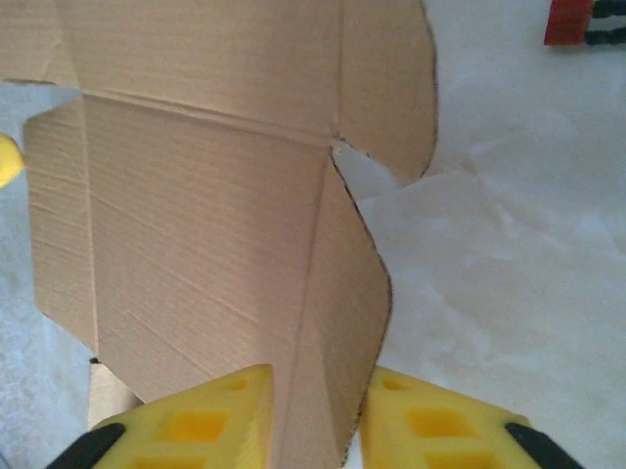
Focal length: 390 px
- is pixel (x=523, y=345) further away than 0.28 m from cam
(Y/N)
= N
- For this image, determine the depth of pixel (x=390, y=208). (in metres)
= 0.17
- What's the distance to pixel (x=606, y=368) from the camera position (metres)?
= 0.13
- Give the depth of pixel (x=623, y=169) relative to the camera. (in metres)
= 0.12
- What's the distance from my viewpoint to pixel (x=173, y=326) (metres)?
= 0.17
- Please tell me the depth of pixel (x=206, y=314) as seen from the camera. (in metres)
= 0.15
